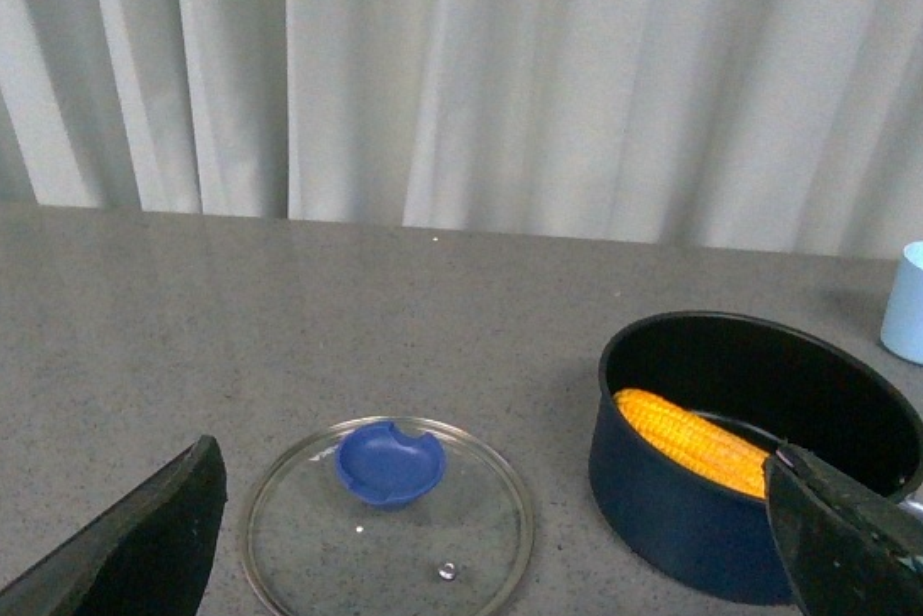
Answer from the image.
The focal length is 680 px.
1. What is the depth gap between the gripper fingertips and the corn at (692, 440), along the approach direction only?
22.3 centimetres from the fingertips.
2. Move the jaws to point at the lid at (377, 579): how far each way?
About 3.5 centimetres left and 23.2 centimetres down.
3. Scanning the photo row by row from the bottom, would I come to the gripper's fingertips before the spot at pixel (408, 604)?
No.
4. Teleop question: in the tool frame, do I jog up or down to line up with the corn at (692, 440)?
Shift down.
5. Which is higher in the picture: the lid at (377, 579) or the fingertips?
In the picture, the fingertips appear higher than the lid at (377, 579).
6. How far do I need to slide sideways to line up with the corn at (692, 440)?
Maybe 14.4 centimetres right.
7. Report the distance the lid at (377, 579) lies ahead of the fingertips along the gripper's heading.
16.8 centimetres or so.
